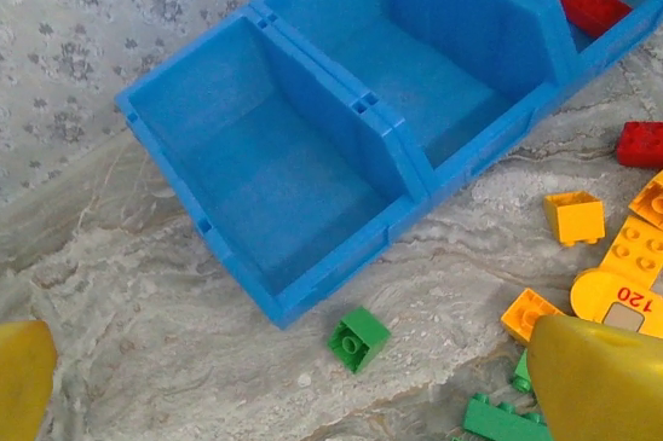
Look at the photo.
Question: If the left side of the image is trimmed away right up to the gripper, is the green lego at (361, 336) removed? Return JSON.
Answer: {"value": "no"}

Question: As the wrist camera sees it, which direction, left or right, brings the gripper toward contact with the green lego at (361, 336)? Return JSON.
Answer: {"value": "right"}

